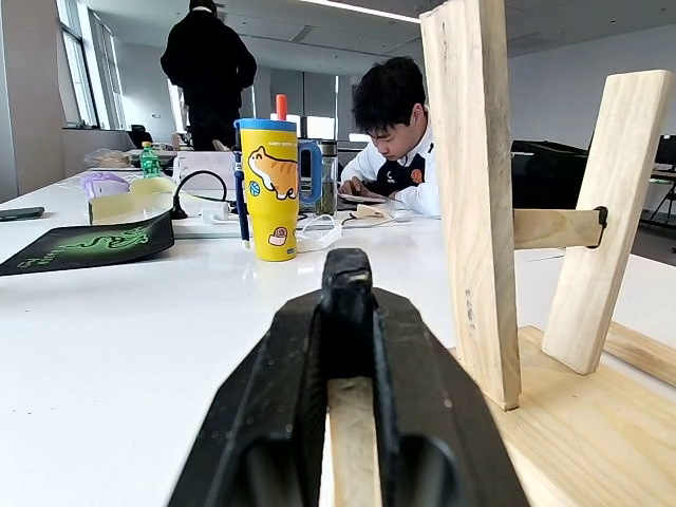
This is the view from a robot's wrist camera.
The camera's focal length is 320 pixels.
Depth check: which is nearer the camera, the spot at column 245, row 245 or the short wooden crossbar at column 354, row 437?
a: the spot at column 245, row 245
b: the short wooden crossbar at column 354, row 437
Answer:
b
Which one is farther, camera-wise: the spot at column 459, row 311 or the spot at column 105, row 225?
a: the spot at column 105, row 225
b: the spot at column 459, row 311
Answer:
a
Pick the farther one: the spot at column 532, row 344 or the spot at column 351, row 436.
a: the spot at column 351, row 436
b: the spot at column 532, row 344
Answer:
b
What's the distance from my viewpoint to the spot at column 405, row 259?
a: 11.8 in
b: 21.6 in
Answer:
b
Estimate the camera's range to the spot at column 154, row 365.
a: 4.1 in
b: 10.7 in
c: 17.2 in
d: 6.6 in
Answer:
b
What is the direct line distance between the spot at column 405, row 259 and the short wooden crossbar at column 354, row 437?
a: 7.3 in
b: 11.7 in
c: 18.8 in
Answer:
c
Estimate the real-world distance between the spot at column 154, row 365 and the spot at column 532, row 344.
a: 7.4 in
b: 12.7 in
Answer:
b
